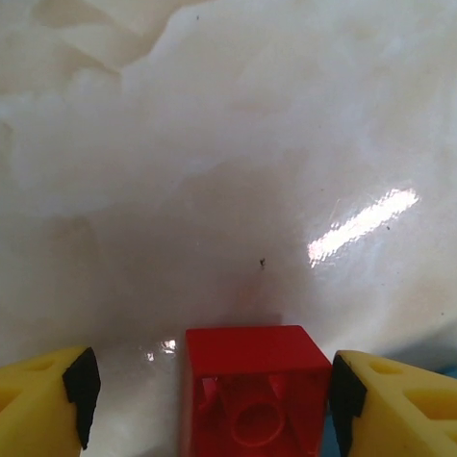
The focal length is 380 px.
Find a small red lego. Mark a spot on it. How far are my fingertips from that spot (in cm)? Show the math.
Where the fingertips would meet: at (213, 367), depth ≈ 9.4 cm
Small red lego: at (255, 390), depth ≈ 8.7 cm
Ahead = object depth - fingertip depth = 8.7 - 9.4 = -0.7 cm
Right of the fingertips ≈ 1.0 cm
Down from the fingertips ≈ 0.3 cm
Straight-line distance = sqrt(ahead^2 + right^2 + down^2) = sqrt((-0.7)^2 + 1.0^2 + 0.3^2) = 1.3 cm
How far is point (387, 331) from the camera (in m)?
0.113
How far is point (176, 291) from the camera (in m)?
0.099
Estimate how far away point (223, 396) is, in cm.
8.7
